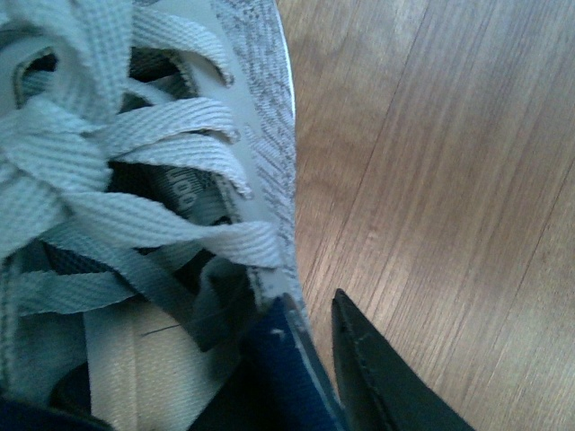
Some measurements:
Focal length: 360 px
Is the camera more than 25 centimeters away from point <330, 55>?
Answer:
no
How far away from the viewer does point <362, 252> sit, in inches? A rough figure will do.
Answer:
7 inches
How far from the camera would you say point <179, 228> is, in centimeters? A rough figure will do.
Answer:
7 centimeters
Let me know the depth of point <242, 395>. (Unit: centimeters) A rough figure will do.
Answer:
6 centimeters
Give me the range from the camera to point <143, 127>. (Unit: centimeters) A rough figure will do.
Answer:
7 centimeters
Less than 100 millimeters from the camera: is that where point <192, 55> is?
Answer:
yes
